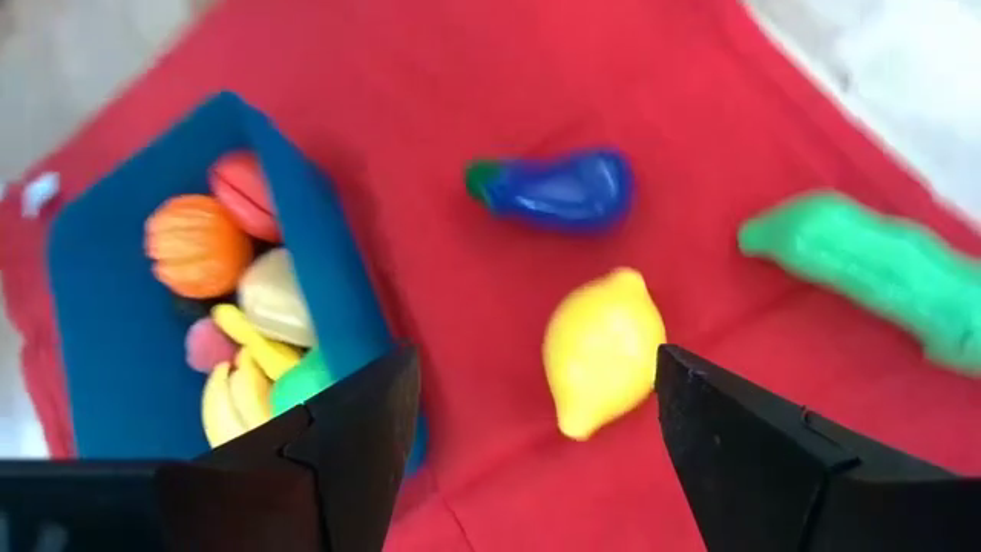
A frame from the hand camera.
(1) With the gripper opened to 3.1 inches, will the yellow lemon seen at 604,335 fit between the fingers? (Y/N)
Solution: Y
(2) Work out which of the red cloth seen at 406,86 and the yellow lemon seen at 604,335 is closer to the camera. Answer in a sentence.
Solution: Looking at the red cloth seen at 406,86 and the yellow lemon seen at 604,335, the camera sits closer to the yellow lemon.
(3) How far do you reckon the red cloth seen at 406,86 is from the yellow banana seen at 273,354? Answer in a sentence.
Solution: In the real scene, the red cloth seen at 406,86 and the yellow banana seen at 273,354 are separated by 5.9 inches, point to point.
